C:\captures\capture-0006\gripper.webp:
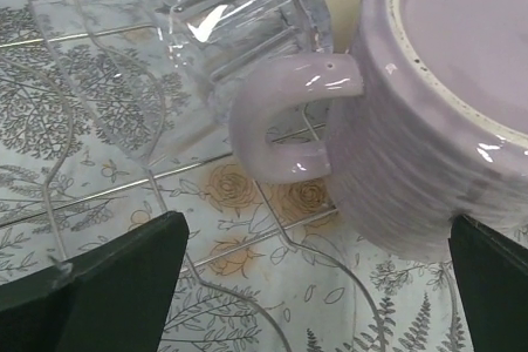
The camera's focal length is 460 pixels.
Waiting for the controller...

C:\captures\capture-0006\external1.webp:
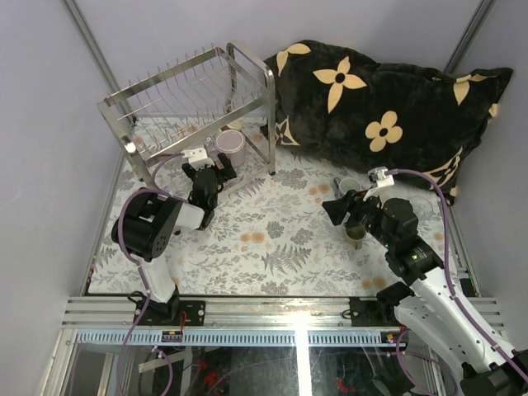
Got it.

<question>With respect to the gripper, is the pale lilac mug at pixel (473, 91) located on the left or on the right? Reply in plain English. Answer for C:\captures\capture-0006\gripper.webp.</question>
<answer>For the pale lilac mug at pixel (473, 91), it's right.</answer>
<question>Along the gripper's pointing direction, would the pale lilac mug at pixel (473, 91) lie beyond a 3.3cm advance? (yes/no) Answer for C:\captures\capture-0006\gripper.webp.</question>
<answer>no</answer>
